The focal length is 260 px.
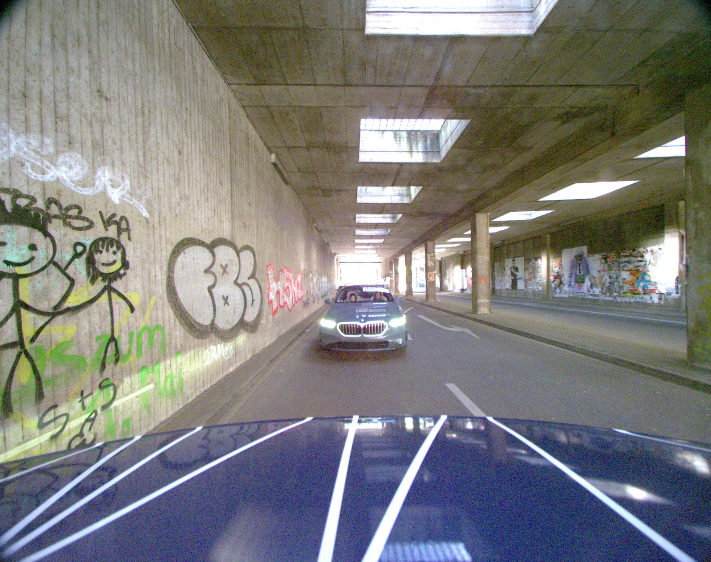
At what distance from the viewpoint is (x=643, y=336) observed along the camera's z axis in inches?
275

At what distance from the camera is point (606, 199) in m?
10.9

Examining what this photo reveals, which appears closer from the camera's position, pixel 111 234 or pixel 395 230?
pixel 111 234

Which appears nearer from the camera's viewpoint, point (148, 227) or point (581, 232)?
point (148, 227)

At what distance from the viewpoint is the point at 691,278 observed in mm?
3818

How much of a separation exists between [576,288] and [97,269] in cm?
2047

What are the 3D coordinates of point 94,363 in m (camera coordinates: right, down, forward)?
(-2.09, 0.66, 2.08)

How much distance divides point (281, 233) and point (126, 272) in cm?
549

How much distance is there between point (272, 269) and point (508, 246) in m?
22.1

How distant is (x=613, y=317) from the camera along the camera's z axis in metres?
10.7

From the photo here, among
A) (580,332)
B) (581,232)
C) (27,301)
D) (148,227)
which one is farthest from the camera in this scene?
(581,232)

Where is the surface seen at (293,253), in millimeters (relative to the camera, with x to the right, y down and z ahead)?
(-2221, -962, 9282)

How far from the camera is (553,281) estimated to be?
57.2 feet

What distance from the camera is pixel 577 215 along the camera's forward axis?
1397 centimetres

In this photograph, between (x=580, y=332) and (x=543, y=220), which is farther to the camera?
(x=543, y=220)

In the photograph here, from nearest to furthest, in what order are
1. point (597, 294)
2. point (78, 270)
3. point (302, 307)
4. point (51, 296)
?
point (51, 296) < point (78, 270) < point (302, 307) < point (597, 294)

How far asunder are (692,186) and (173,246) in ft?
23.3

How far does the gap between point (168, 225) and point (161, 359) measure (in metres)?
1.51

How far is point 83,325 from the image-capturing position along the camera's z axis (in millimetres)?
2064

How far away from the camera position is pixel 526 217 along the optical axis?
14.9m

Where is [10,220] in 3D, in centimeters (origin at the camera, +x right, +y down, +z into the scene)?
(-217, -38, 164)

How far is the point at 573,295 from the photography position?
51.9 feet

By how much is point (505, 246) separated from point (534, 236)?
4062mm
